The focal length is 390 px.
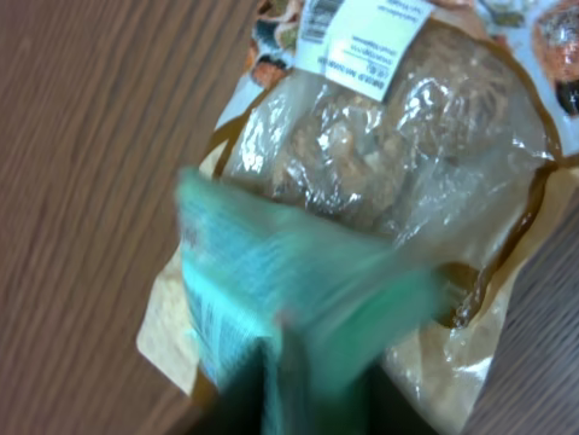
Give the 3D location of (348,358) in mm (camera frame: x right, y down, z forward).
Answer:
(12, 28, 78)

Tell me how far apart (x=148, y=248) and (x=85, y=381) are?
9.8 cm

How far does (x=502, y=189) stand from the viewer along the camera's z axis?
0.451 ft

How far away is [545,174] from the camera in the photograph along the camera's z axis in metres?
0.135

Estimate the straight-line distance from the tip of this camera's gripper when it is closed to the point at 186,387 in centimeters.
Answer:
15.0

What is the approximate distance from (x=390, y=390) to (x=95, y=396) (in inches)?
9.18

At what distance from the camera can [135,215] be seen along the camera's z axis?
21.7 centimetres

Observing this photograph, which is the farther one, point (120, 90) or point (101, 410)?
point (101, 410)

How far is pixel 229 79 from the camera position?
191mm

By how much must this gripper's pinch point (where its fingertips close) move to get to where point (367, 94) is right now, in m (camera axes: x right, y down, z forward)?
(0.024, -0.080, 0.048)

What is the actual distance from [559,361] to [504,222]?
0.071 metres

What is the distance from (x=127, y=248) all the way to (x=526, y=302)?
20.0 centimetres

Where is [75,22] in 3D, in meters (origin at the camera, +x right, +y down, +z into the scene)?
(-0.116, -0.106, 0.216)

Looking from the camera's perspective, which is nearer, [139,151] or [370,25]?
[370,25]

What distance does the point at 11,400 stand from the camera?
0.866 ft

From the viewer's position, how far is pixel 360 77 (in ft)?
0.469

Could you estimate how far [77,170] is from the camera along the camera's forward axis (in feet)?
0.743

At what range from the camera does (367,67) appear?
141 millimetres

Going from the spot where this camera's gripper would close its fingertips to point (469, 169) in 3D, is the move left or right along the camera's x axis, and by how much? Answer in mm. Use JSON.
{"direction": "right", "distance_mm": 60}

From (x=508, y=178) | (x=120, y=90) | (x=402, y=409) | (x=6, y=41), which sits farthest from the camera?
(x=6, y=41)

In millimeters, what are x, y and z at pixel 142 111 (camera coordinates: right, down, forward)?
(-76, -55, 209)

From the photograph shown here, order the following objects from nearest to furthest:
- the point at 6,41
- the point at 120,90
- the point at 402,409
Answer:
the point at 402,409 < the point at 120,90 < the point at 6,41

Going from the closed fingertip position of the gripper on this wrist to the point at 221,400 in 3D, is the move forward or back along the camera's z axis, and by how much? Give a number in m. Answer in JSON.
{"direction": "back", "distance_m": 0.030}

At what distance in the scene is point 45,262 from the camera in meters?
0.242

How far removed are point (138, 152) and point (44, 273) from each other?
10.1 centimetres

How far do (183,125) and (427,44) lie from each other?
0.123 metres

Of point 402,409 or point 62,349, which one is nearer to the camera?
point 402,409
